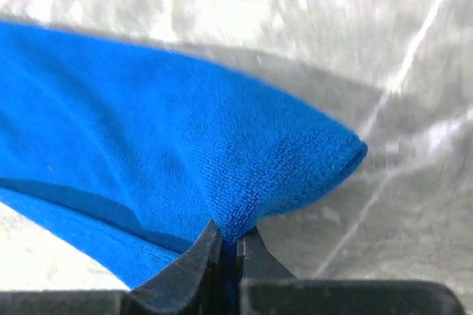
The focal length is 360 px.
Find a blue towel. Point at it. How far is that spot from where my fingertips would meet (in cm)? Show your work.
Where the fingertips would meet: pixel (235, 230), depth ≈ 14.9 cm
Blue towel: pixel (131, 142), depth ≈ 21.4 cm
Forward = object depth - fingertip depth = 21.4 - 14.9 = 6.5 cm
Right of the fingertips ≈ -6.4 cm
Down from the fingertips ≈ -4.4 cm
Straight-line distance = √(forward² + right² + down²) = √(6.5² + (-6.4)² + (-4.4)²) = 10.1 cm
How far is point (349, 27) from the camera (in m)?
0.158
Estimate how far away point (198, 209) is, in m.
0.198
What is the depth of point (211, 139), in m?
0.161
